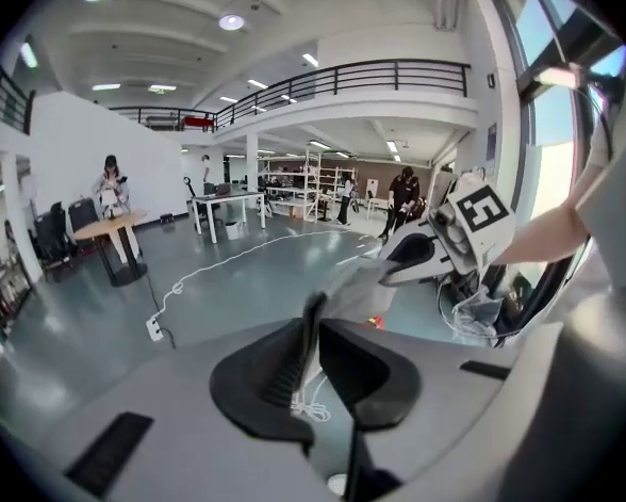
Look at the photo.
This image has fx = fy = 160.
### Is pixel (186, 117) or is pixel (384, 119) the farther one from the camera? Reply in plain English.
Pixel (186, 117) is farther.

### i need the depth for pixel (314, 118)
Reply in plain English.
Maybe 2.90 m.

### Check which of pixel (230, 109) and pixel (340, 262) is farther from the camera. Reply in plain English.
The farther one is pixel (230, 109).

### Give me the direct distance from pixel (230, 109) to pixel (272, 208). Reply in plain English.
~4.08 m

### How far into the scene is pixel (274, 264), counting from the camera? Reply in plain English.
It's roughly 2.08 m from the lens.

